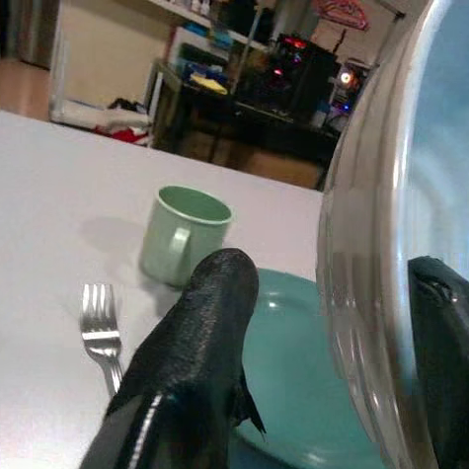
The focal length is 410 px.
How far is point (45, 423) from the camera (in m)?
0.23
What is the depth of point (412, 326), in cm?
7.5
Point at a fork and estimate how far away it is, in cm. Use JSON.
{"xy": [101, 322], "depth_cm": 31.4}
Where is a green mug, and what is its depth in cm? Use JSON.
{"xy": [183, 235], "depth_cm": 36.6}
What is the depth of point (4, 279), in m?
0.32
